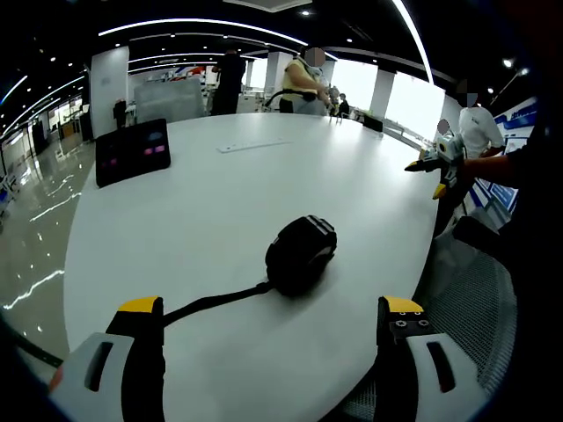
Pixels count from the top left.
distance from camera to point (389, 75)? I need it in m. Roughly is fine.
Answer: 3.58
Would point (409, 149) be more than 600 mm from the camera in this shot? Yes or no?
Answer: Yes.
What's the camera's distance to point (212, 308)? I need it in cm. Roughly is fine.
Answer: 19
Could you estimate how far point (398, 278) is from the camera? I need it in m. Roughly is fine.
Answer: 0.25
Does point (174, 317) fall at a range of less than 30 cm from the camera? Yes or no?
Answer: Yes.
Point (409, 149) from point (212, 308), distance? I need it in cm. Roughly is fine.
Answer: 183
